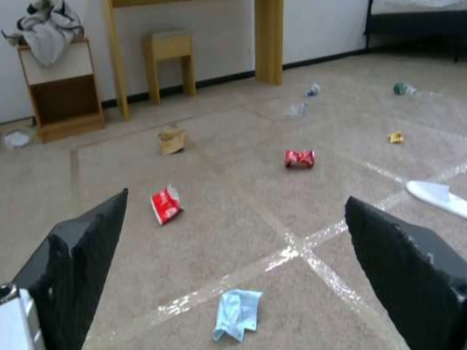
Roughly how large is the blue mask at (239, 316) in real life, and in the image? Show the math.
Real size ~ 9.6 cm
Edges: (216, 313), (257, 319)
Apparent size = sqrt((257 - 216)**2 + (319 - 313)**2) = 41 px
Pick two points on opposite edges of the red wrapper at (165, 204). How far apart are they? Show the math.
Real size ~ 10.1 cm
Edges: (153, 210), (179, 199)
Apparent size = sqrt((179 - 153)**2 + (210 - 199)**2) = 28 px
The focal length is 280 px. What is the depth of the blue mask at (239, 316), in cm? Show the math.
Distance from the camera = focal length * real size / apparent size = 280 * 9.6 / 41 = 65.6 cm
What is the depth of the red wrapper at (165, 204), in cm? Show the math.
Distance from the camera = focal length * real size / apparent size = 280 * 10.1 / 28 = 101.0 cm
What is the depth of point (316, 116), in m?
1.767
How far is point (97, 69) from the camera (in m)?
2.245
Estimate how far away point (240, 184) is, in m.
1.167
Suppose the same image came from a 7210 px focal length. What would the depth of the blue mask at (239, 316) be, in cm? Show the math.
Distance from the camera = focal length * real size / apparent size = 7210 * 9.6 / 41 = 1688.2 cm
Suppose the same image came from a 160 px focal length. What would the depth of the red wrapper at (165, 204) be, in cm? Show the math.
Distance from the camera = focal length * real size / apparent size = 160 * 10.1 / 28 = 57.7 cm
